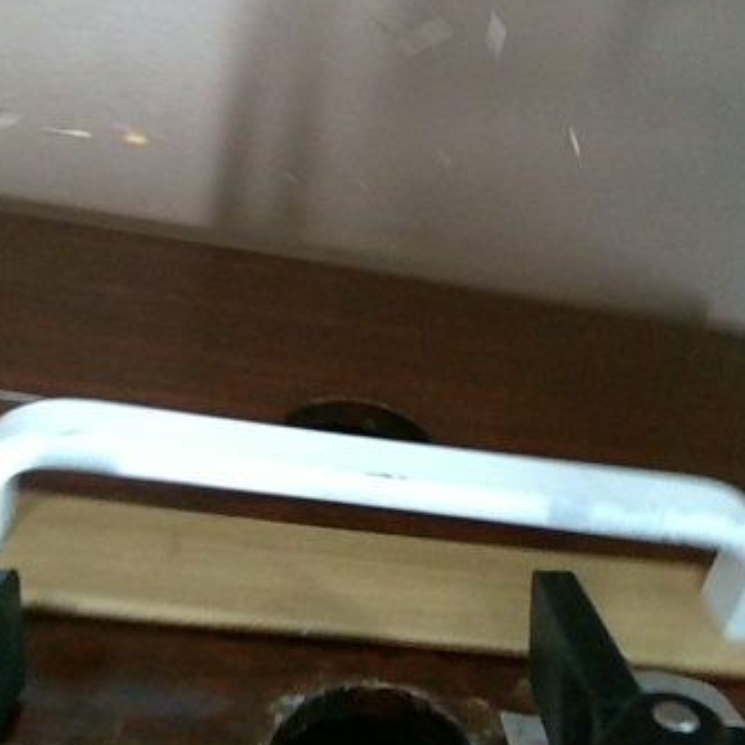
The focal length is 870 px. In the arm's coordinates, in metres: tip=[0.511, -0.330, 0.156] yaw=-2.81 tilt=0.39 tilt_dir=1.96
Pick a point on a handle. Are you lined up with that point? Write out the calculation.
Handle: at (274, 627)
Going straight down, the gripper lands at: (278, 547)
Offset right in the picture ~ -0.001 m
Offset up in the picture ~ -0.005 m
Picture right, in the arm's axes = (cos(yaw), sin(yaw)) = (cos(-2.81), sin(-2.81)) = (-0.946, -0.326)
Picture up, in the arm's axes = (-sin(yaw), cos(yaw)) = (0.326, -0.946)
Move = offset right * picture right + offset up * picture up = -0.001 * (-0.946, -0.326) + (-0.005) * (0.326, -0.946) = (-0.001, 0.005) m
New position = tip + move = (0.511, -0.330) + (-0.001, 0.005) = (0.510, -0.325) m
Distance to move = sqrt((-0.001)**2 + 0.005**2) = 0.005 m
Lined up (within 0.02 m)? 0.005 < 0.02, so yes
